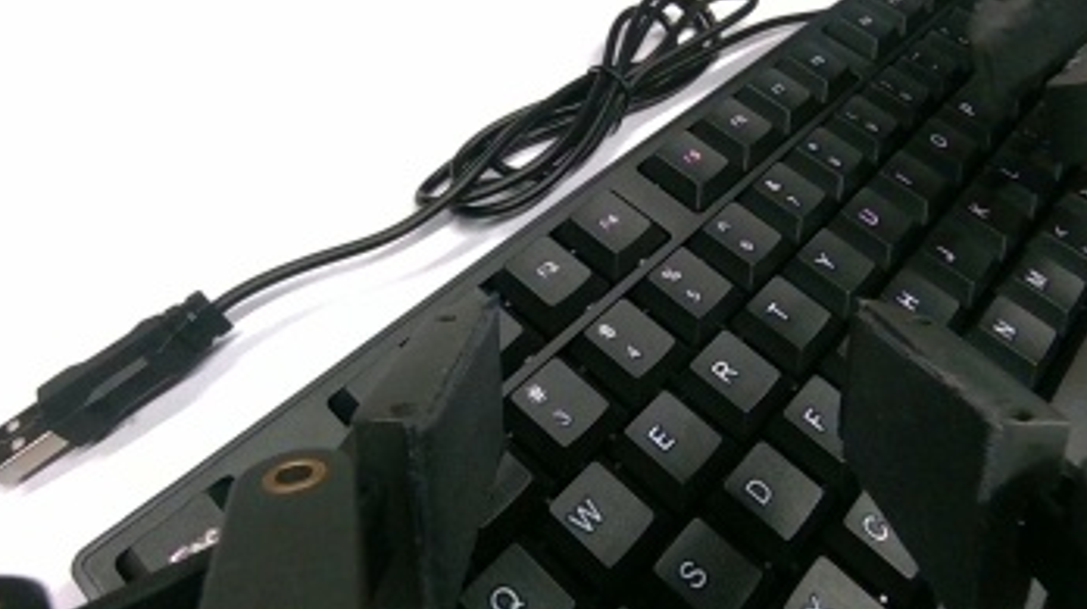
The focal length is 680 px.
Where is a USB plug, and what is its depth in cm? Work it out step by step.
Location: (101, 388)
Edge pixels: (86, 363), (122, 418)
Apparent size = √((122 − 86)² + (418 − 363)²) = 66 px
Real size ≈ 1.2 cm
Distance from the camera = focal length × real size / apparent size = 680 × 1.2 / 66 = 12.4 cm
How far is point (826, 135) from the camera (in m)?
0.171
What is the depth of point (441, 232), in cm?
16.8
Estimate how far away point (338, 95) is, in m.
0.196
